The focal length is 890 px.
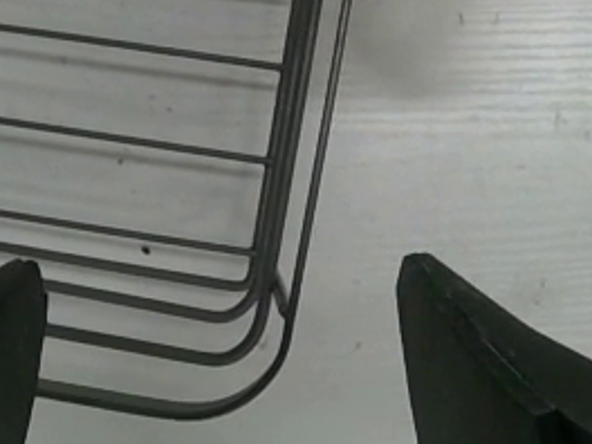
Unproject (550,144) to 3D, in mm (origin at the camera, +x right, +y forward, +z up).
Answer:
(83, 294, 26)

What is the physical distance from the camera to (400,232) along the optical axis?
0.977ft

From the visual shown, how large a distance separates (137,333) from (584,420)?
240 mm

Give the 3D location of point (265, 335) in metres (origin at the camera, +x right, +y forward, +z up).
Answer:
(-0.010, 0.302, -0.038)

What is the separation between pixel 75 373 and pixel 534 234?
0.533 ft

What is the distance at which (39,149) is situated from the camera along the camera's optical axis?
306 millimetres

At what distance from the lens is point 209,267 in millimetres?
303

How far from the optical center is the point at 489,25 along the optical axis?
11.56 inches

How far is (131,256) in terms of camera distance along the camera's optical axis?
30.5 centimetres

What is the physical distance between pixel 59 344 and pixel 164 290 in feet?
0.137

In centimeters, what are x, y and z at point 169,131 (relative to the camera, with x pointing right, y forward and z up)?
(-4.4, 30.3, 3.1)

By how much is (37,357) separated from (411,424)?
18.1cm

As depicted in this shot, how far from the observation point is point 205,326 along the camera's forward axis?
0.996ft

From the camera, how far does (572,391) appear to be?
0.090 meters

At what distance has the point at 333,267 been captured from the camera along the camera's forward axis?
0.300m

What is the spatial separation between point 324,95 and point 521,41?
0.221ft

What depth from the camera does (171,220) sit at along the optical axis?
30.4cm

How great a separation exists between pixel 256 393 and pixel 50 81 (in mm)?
129
